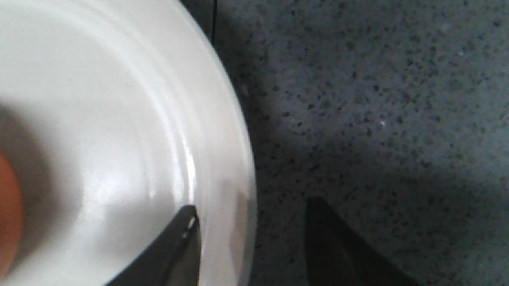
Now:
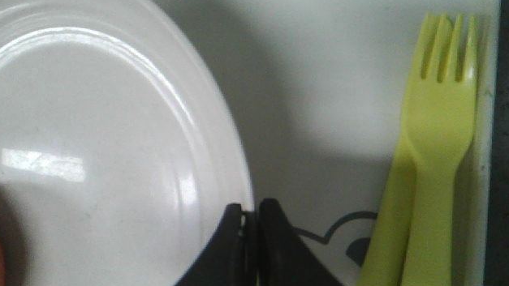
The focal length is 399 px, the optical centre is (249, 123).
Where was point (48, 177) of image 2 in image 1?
out of view
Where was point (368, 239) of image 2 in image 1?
out of view
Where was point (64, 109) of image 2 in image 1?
out of view
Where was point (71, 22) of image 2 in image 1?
out of view
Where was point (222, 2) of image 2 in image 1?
out of view
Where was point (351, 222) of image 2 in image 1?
out of view
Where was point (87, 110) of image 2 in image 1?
out of view
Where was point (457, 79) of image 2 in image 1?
out of view
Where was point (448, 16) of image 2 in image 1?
out of view
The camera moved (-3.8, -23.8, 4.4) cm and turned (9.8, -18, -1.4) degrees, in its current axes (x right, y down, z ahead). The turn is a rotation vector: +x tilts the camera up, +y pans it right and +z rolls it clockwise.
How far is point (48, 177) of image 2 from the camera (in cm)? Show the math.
Same point in image 1: out of view, so can't triangulate
Depth: about 16.9 cm
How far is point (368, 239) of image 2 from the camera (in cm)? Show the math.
Same point in image 1: out of view, so can't triangulate
Depth: about 15.2 cm
